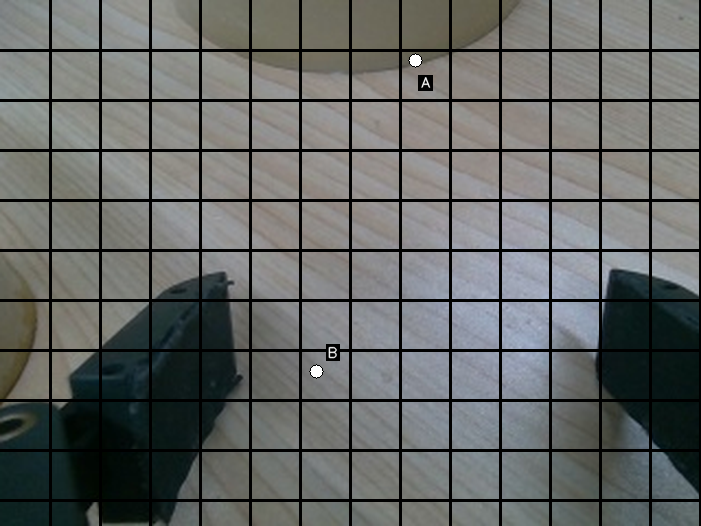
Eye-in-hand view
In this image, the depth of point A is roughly 14.7cm.
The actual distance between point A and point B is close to 10.1cm.
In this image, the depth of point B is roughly 10.3cm.
